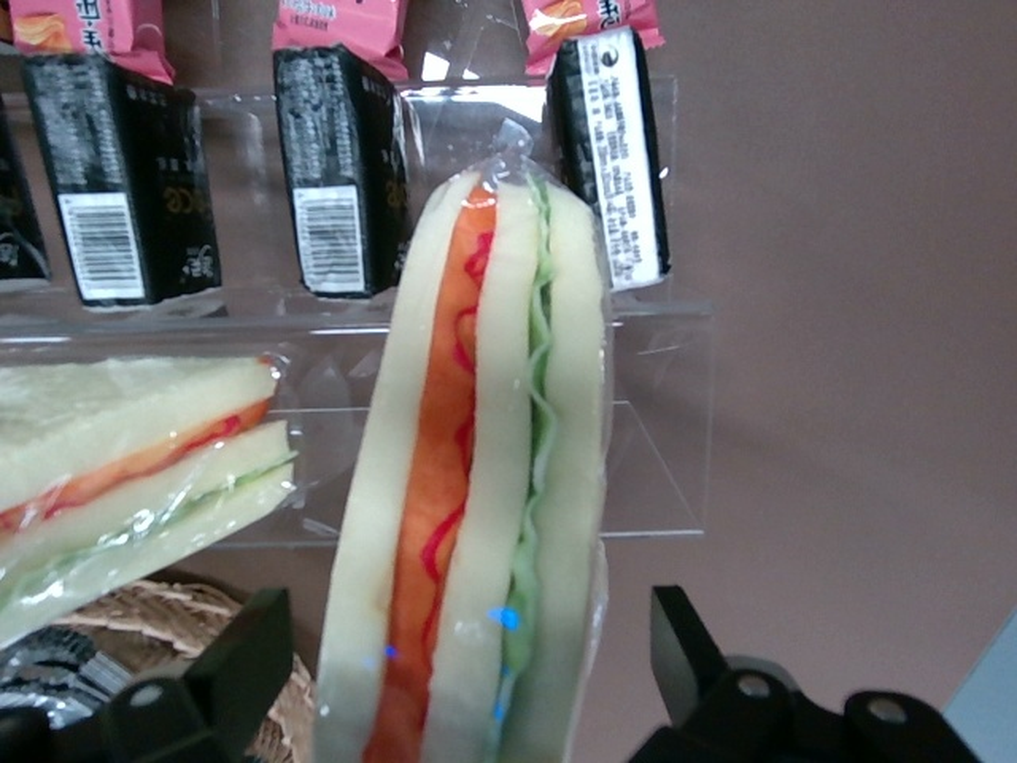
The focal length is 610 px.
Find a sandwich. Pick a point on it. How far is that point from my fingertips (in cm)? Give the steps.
Where the fingertips would meet: pixel (477, 592), depth ≈ 15.5 cm
Sandwich: pixel (456, 635), depth ≈ 11.4 cm
Ahead = object depth − fingertip depth = 11.4 − 15.5 = -4.1 cm
Right of the fingertips ≈ -0.1 cm
Down from the fingertips ≈ -0.6 cm
Distance = √(ahead² + right² + down²) = √((-4.1)² + (-0.1)² + (-0.6)²) = 4.1 cm
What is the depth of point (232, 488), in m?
0.182
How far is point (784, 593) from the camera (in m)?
0.372
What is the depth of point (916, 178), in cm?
31.5
